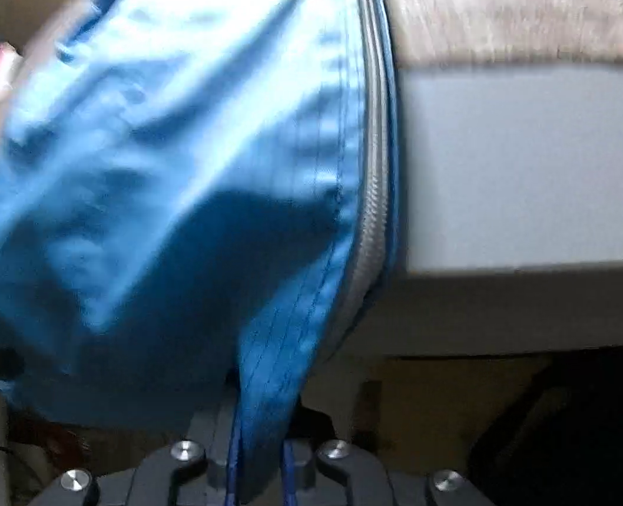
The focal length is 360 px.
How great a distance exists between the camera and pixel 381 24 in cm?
10.7

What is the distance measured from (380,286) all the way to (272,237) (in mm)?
29

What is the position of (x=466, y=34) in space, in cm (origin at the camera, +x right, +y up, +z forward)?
(5.7, 7.7, 10.3)

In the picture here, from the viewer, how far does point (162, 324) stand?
96 mm

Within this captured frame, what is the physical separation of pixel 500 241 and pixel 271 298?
6.0 cm

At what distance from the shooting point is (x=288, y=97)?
0.091 m

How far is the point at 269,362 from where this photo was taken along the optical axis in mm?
86

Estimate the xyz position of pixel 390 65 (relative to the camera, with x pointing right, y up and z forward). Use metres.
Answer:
(0.026, 0.058, 0.100)

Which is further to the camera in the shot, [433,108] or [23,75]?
[23,75]

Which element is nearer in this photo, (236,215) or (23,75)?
(236,215)

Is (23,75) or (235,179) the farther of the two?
(23,75)

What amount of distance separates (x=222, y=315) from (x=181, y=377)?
0.030 metres

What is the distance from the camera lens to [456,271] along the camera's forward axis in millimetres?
84

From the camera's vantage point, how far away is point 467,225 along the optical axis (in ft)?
0.282

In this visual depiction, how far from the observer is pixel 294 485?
0.219ft

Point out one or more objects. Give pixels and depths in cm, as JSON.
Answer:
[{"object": "zipper", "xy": [371, 175], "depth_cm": 8.6}]

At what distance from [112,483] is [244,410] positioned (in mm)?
39

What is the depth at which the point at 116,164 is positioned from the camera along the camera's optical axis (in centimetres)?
10.3
